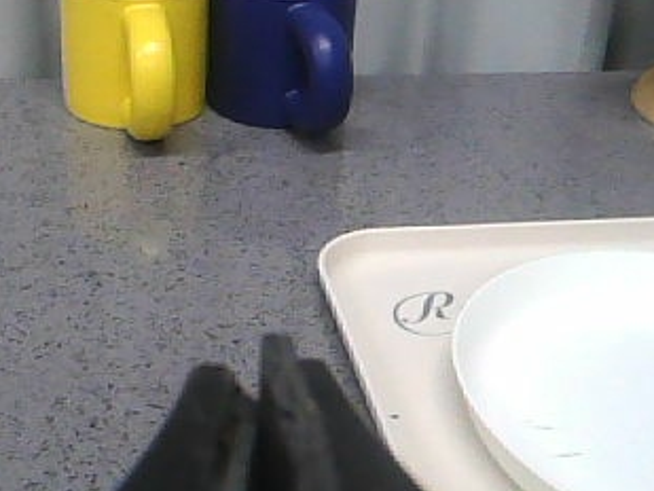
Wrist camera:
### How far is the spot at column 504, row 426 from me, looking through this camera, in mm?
386 millimetres.

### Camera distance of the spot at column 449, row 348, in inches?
17.0 inches.

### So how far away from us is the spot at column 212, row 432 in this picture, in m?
0.102 metres.

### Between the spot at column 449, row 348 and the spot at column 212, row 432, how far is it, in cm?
33.5 centimetres.

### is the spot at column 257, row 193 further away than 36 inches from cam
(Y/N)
N.

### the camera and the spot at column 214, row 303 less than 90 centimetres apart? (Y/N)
Y.

